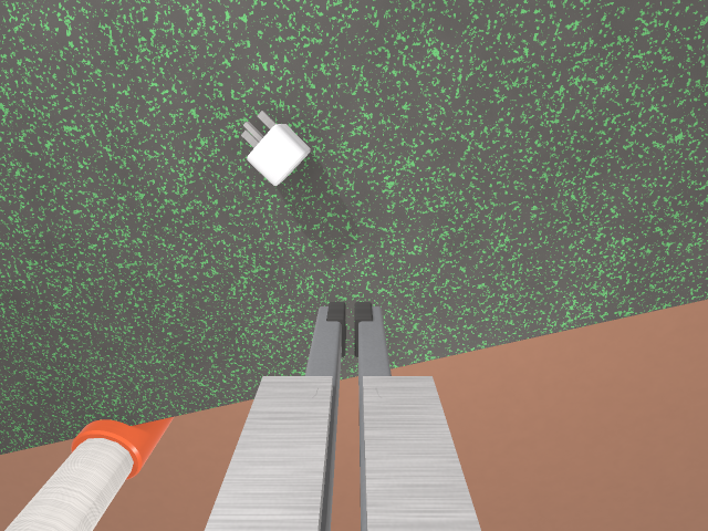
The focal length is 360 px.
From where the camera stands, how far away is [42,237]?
371mm

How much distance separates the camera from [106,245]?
37.1cm

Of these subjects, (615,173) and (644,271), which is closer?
(615,173)

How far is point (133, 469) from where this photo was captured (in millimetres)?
469

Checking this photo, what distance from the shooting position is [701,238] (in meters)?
0.349

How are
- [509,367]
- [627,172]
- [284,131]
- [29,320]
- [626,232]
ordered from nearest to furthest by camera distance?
[284,131] < [627,172] < [626,232] < [29,320] < [509,367]

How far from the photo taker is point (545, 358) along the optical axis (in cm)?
149.9

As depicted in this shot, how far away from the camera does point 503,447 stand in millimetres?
1695

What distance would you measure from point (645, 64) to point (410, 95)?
0.190m

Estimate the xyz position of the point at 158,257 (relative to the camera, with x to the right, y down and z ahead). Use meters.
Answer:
(-0.202, -0.009, 0.375)

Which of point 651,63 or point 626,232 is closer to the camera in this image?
point 651,63

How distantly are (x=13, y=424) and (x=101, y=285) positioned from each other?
0.265m

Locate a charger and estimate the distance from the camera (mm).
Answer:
[274, 149], 292 mm

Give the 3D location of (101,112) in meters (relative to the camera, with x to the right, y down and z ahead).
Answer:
(-0.225, -0.136, 0.323)

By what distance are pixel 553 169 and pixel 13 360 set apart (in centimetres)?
62.8

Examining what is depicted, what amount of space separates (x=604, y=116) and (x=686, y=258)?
17.1cm

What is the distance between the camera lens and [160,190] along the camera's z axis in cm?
34.8

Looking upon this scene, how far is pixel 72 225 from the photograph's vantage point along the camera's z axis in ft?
1.196
